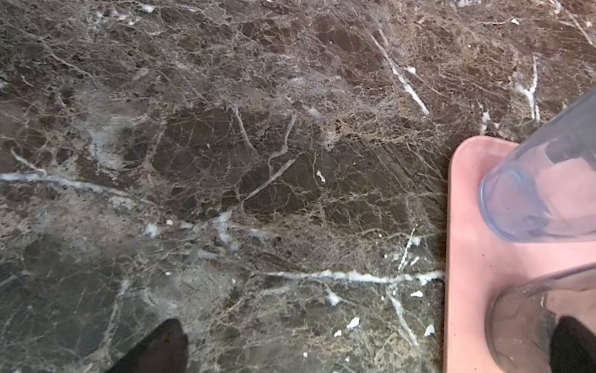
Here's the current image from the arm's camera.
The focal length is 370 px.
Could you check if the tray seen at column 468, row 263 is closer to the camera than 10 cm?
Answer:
No.
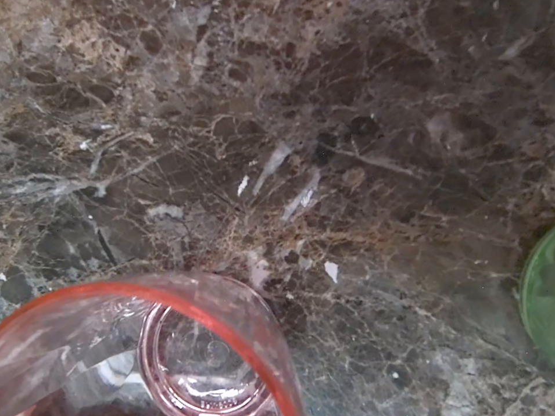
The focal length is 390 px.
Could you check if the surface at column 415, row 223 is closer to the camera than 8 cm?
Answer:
No.
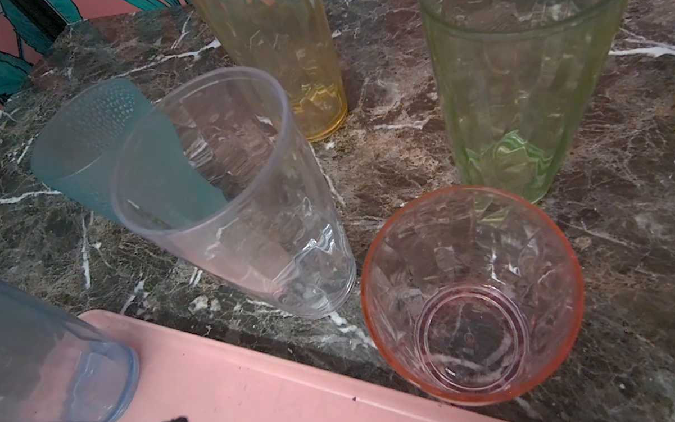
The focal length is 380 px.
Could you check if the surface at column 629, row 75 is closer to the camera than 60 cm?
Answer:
Yes.
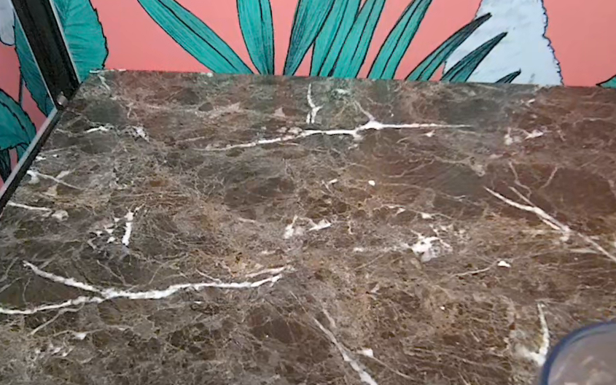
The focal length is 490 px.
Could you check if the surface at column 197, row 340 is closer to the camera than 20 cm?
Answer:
No.
